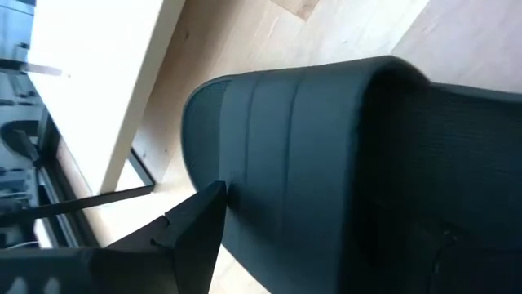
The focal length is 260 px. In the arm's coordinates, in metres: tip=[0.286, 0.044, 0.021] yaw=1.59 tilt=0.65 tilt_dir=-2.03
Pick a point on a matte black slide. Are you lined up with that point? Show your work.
Matte black slide: pixel (327, 163)
Spot straight below the gripper: (287, 195)
Error right in the image ≈ 0.025 m
Error up in the image ≈ 0.018 m
Image right, in the arm's axes = (cos(yaw), sin(yaw)) = (cos(1.59), sin(1.59)) = (-0.019, 1.000)
Image up, in the arm's axes = (-sin(yaw), cos(yaw)) = (-1.000, -0.019)
Move = error right × image right + error up × image up = 0.025 × (-0.019, 1.000) + 0.018 × (-1.000, -0.019) = (-0.018, 0.025) m
New position = tip + move = (0.286, 0.044) + (-0.018, 0.025) = (0.268, 0.069) m
Length of the move = √((-0.018)² + 0.025²) = 0.031 m
Lined up (within 0.02 m)? 0.031 ≥ 0.02, so no
